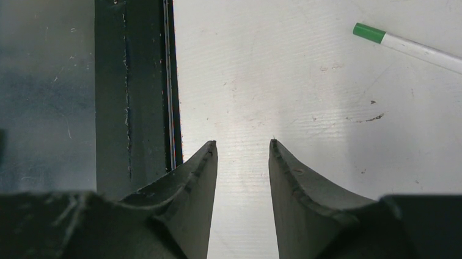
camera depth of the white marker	24.0 cm
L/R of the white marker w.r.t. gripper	Right
